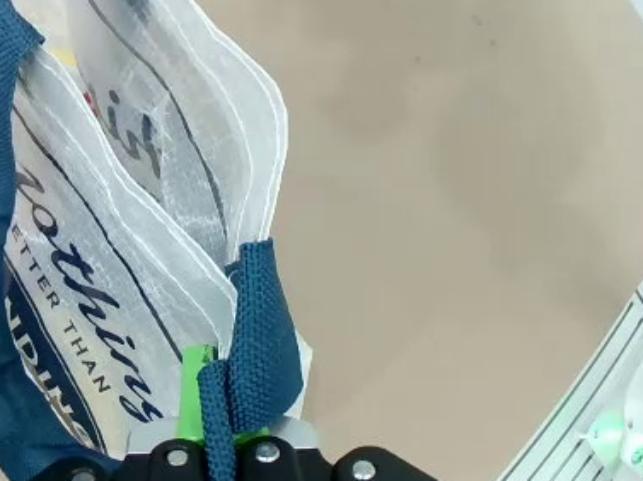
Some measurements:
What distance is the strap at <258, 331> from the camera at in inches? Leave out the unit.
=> 4.9
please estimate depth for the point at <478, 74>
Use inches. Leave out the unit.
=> 19.1
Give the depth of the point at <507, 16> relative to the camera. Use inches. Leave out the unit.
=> 19.9
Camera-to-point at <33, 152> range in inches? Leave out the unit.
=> 5.5
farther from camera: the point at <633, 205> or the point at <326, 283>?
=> point at <633, 205>
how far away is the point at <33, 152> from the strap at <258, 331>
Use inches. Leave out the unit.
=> 2.8
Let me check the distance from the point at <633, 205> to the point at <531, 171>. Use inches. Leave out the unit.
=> 5.2
